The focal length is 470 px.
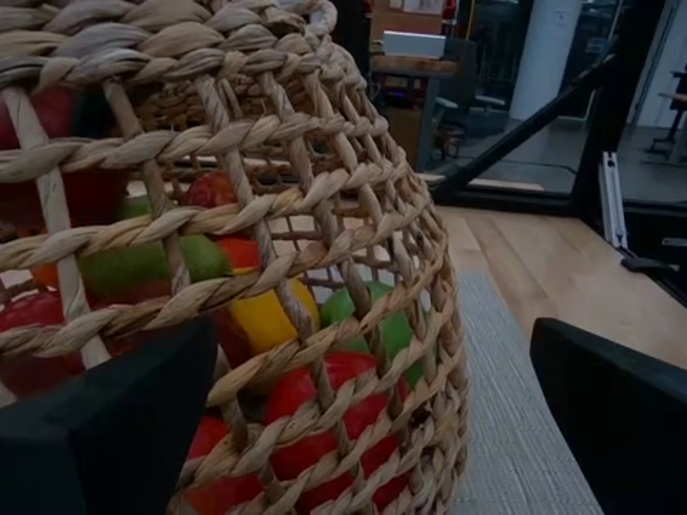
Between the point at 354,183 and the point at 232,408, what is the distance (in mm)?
89

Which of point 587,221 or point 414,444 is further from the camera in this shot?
point 587,221

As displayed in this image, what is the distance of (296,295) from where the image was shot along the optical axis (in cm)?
16.1

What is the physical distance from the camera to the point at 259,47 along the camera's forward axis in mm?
164

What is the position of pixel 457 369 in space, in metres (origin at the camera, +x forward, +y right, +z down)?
(0.223, 0.055, 0.054)

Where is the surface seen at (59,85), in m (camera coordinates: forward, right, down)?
(0.138, -0.085, -0.052)

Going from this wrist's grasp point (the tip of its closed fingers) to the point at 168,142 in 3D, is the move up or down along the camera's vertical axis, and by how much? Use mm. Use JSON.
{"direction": "up", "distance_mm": 56}

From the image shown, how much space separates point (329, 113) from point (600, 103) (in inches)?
25.55

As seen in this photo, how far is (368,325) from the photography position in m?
0.171

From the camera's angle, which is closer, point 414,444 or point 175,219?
point 175,219

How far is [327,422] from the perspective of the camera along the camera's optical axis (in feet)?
0.532

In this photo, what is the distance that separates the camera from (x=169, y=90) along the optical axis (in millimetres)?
153

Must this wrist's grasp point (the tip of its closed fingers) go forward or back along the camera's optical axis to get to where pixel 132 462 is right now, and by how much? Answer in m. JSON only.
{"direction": "back", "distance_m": 0.039}

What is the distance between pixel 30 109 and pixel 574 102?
29.35 inches

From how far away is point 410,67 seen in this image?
2279mm

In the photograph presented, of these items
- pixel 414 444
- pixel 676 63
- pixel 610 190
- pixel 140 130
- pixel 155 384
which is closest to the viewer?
pixel 155 384

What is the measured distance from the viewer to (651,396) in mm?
73

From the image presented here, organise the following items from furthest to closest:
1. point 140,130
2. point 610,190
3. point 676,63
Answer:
point 676,63
point 610,190
point 140,130

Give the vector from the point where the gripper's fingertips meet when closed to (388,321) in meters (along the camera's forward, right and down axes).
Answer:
(0.078, 0.009, 0.006)

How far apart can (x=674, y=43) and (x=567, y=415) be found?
6713mm

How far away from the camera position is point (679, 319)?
475 millimetres

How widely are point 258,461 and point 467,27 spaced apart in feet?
19.869

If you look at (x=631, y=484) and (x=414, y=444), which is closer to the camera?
(x=631, y=484)

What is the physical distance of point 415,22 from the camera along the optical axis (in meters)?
2.903

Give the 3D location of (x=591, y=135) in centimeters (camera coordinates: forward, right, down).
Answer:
(69.9, 37.6, -18.5)

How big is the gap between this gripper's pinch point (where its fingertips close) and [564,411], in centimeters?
4.1
